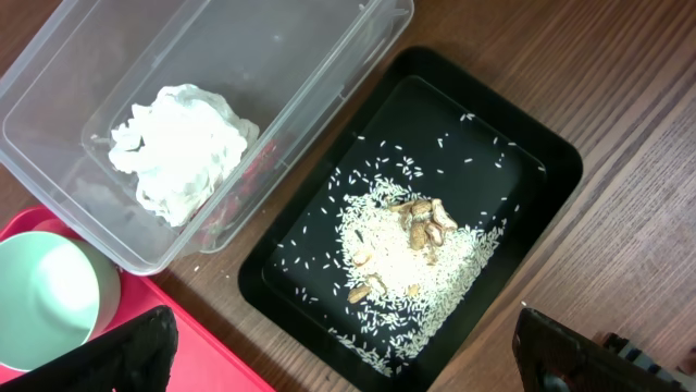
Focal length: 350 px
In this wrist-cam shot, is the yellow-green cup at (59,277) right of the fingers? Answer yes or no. no
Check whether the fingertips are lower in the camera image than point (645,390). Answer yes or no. no
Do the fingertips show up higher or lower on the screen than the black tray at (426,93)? lower
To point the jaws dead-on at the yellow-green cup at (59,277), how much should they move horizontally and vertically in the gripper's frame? left: 284 millimeters, then down: 146 millimeters
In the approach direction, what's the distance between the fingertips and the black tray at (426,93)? 276 millimeters
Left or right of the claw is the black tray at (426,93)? right
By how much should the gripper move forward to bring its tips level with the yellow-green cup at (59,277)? 207 millimeters
